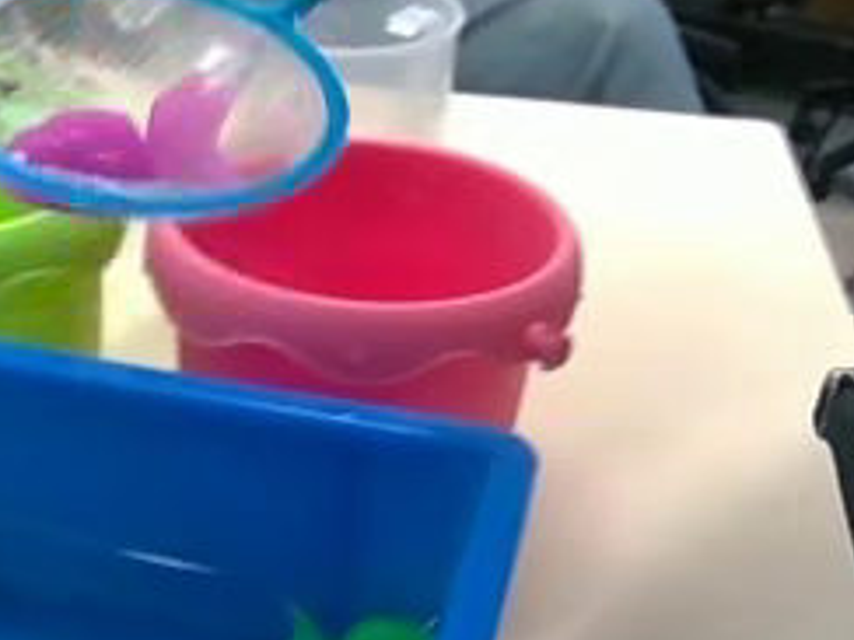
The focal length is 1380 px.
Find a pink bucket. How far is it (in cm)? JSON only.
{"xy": [400, 253], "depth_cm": 38.7}
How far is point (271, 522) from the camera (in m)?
0.31
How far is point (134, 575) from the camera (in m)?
0.33
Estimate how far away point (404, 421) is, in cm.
29.7
